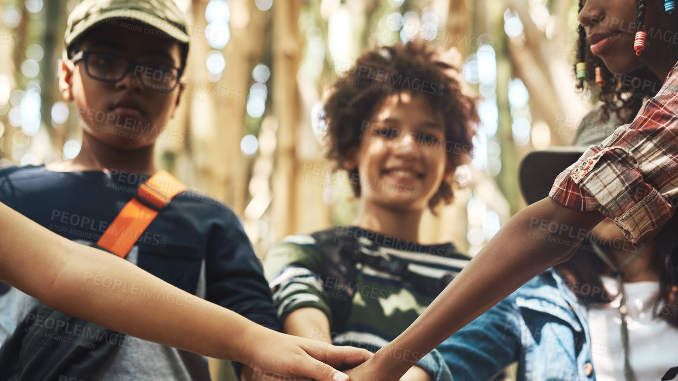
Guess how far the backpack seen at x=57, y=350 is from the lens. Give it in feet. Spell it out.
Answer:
four feet
